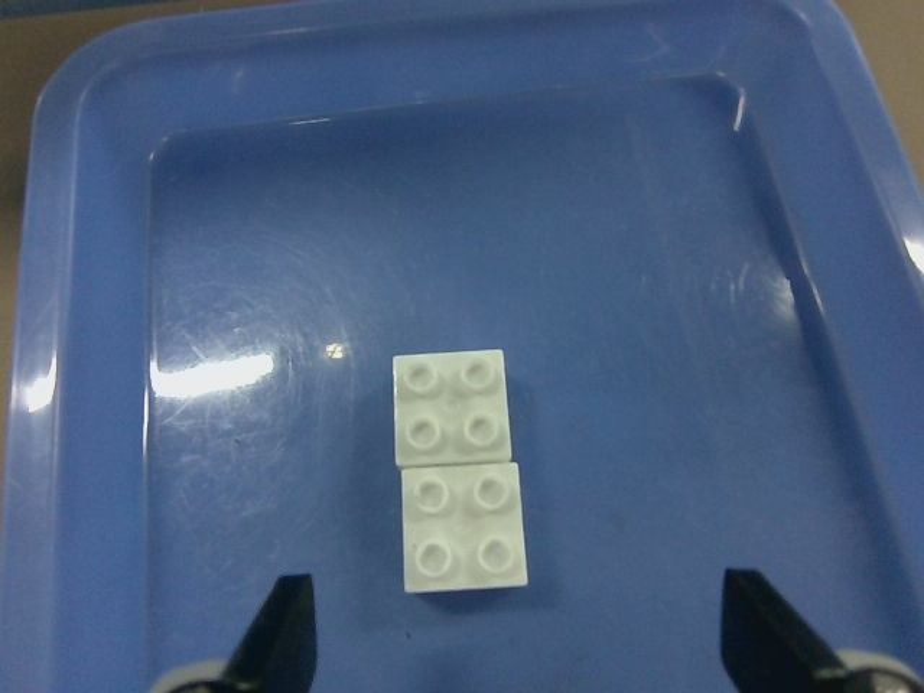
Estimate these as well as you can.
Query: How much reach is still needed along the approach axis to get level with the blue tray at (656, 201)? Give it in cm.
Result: Approximately 8.5 centimeters
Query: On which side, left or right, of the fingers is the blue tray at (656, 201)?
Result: Right
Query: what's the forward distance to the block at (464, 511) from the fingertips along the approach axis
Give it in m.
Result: Approximately 0.022 meters
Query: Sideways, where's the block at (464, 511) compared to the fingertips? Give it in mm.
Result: Left 12 millimeters
